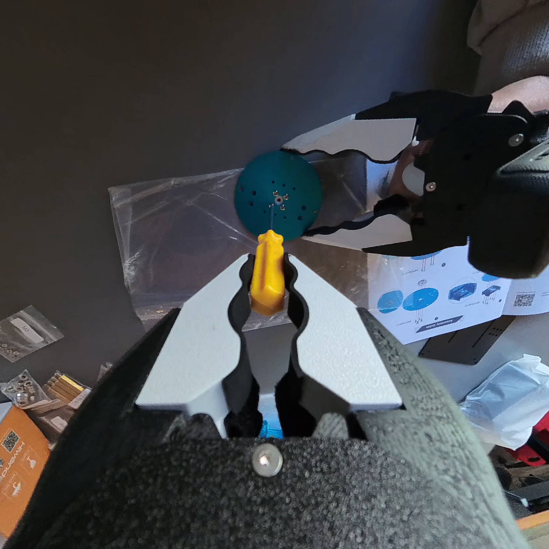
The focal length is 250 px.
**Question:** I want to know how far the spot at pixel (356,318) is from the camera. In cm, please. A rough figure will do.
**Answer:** ~9 cm.

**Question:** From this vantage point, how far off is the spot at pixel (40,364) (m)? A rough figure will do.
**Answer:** ~0.25 m.

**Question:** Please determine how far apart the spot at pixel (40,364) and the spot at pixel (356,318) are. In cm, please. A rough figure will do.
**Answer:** ~33 cm.

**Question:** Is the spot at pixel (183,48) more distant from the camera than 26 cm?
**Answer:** No.

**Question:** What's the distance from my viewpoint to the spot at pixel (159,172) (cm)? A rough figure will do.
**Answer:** ~21 cm.

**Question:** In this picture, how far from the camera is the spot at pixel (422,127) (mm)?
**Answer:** ~161 mm.

